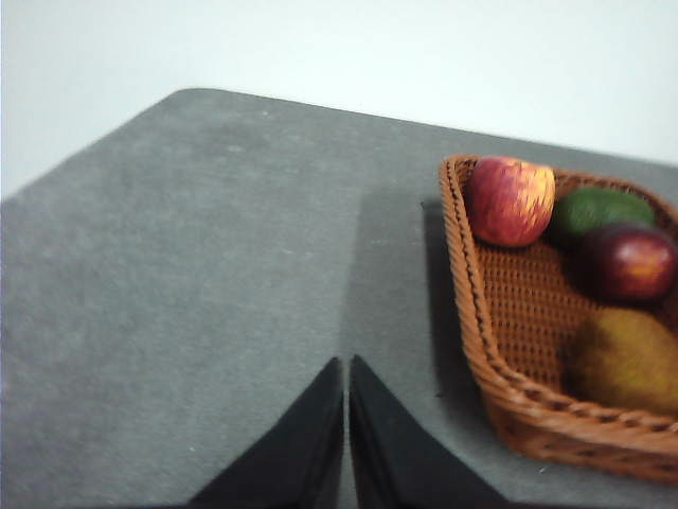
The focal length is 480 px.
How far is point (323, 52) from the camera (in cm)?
66.2
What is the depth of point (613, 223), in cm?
35.8
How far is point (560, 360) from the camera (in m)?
0.301
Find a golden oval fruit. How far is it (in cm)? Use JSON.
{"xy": [626, 362], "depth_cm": 24.4}
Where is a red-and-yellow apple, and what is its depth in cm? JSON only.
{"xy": [510, 200], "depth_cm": 36.8}
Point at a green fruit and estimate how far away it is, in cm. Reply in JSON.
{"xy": [600, 209], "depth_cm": 38.1}
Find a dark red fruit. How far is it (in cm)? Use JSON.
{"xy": [630, 263], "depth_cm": 32.8}
